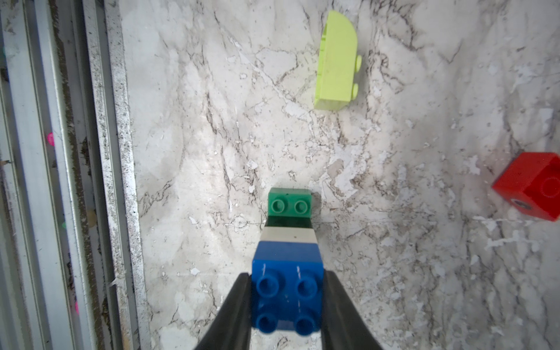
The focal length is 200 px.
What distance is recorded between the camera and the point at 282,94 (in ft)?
0.499

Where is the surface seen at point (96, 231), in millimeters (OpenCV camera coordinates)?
(-180, 52, 190)

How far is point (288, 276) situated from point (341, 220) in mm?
97

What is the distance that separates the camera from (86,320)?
0.178 metres

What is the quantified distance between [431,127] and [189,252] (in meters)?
0.219

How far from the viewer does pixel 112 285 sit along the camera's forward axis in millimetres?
196

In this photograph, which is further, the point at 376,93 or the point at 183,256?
the point at 183,256

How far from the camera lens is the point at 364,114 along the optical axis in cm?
15.1

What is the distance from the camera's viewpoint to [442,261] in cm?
16.1

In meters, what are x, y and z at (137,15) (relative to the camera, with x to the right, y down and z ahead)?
(-0.111, -0.114, 0.151)

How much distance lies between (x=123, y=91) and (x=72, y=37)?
0.056 metres

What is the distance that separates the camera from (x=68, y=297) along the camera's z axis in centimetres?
17.8

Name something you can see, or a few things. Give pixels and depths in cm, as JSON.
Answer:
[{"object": "lime brick", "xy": [336, 61], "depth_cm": 11.8}]

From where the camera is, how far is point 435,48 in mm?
144

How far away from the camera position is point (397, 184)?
6.13 inches

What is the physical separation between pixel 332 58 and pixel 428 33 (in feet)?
0.284

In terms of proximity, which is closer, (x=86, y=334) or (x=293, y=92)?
(x=293, y=92)
